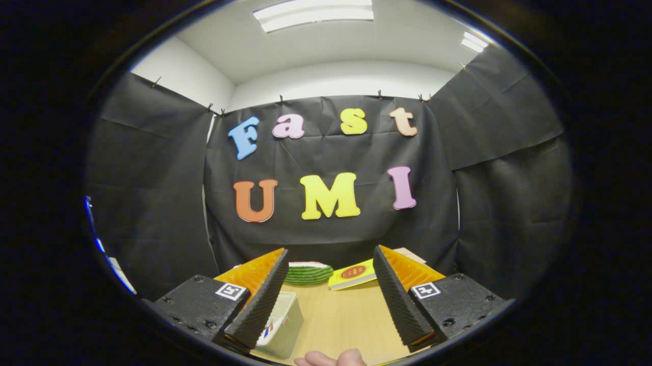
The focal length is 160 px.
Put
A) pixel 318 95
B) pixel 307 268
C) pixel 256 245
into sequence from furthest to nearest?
pixel 318 95 > pixel 256 245 > pixel 307 268

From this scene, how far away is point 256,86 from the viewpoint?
1.41 meters

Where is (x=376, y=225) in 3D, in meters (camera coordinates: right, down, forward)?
(0.271, 0.279, 0.925)

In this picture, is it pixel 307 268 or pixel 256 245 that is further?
pixel 256 245

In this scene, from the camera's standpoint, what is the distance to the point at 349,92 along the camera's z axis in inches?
47.77

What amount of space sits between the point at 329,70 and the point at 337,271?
78.73 inches

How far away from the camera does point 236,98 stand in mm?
1400

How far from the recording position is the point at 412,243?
91.0 centimetres

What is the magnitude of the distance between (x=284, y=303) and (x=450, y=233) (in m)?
1.10

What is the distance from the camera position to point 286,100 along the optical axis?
1.15 m

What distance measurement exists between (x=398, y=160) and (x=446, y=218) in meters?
0.57

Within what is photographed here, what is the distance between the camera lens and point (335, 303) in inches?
19.29

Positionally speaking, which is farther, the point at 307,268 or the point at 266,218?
the point at 266,218

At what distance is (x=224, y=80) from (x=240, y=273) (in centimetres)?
234.4

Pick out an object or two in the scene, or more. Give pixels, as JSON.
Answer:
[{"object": "pale wooden desk", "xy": [346, 320]}]

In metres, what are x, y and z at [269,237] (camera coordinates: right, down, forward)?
(-0.382, 0.371, 0.924)

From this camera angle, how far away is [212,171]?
97.4cm

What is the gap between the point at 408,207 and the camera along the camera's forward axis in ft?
3.08
